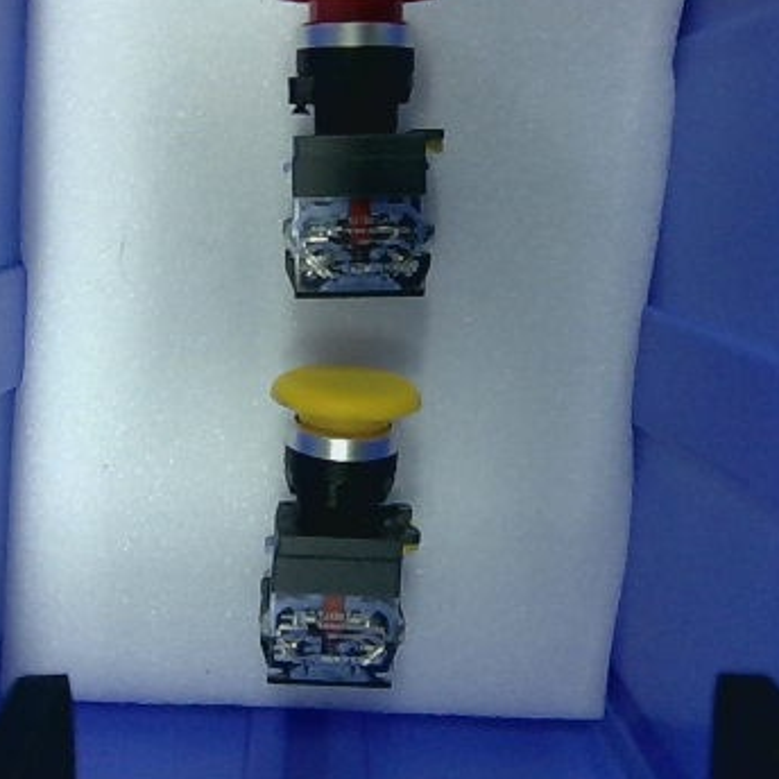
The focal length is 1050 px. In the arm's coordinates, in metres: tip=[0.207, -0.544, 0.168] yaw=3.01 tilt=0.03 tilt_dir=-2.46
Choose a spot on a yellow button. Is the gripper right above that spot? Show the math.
Yellow button: at (347, 404)
Going straight down, the gripper lands at: (365, 511)
Error right in the image ≈ -0.004 m
Error up in the image ≈ 0.028 m
Image right, in the arm's axes = (cos(yaw), sin(yaw)) = (cos(3.01), sin(3.01)) = (-0.991, 0.131)
Image up, in the arm's axes = (-sin(yaw), cos(yaw)) = (-0.131, -0.991)
Move = error right × image right + error up × image up = -0.004 × (-0.991, 0.131) + 0.028 × (-0.131, -0.991) = (0.000, -0.028) m
Target = tip + move = (0.207, -0.544) + (0.000, -0.028) = (0.207, -0.572) m
Distance to move = √(0.000² + (-0.028)²) = 0.028 m
Lined up (within 0.02 m)? 0.028 ≥ 0.02, so no
